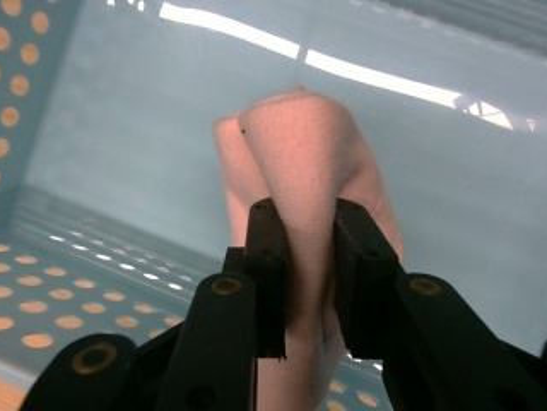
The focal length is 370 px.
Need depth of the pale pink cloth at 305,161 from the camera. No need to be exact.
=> roughly 9 centimeters
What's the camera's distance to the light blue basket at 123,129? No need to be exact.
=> roughly 19 centimeters
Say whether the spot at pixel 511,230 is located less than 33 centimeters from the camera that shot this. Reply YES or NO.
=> YES
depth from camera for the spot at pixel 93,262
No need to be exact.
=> roughly 19 centimeters
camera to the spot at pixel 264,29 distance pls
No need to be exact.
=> roughly 18 centimeters
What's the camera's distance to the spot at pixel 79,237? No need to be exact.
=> roughly 19 centimeters
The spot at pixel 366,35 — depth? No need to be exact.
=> roughly 18 centimeters
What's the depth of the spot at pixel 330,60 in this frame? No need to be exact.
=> roughly 18 centimeters
